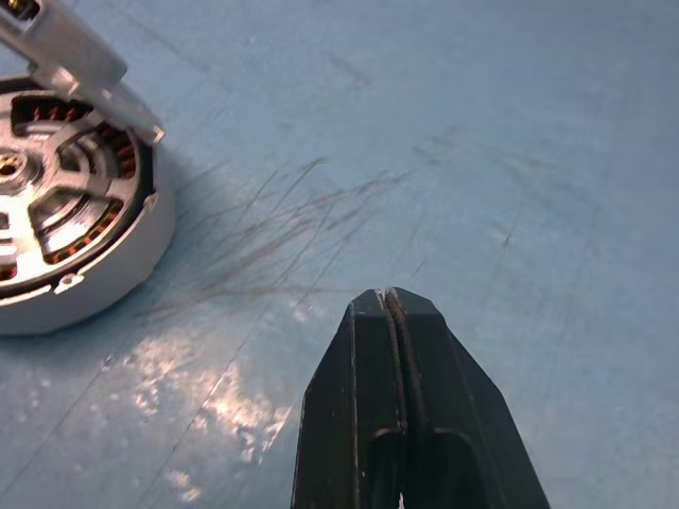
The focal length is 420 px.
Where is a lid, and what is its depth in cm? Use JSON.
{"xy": [74, 64], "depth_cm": 11.9}
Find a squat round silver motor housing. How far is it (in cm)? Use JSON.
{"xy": [88, 207], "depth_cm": 14.1}
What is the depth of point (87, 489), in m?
0.133
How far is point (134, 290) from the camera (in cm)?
15.9
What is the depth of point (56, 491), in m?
0.132
